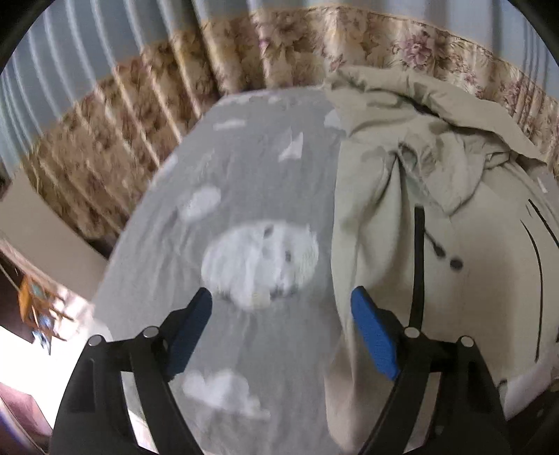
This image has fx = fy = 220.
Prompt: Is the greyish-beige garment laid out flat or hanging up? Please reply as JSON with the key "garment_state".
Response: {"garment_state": "laid out flat"}

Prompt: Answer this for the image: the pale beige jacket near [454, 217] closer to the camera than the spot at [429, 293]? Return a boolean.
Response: False

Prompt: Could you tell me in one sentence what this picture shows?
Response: A wrist or gripper camera looks down past two pairs of dark fingers at a greyish-beige garment lying on a grey surface with white cloud-like shapes, with brown patterned fabric around it.

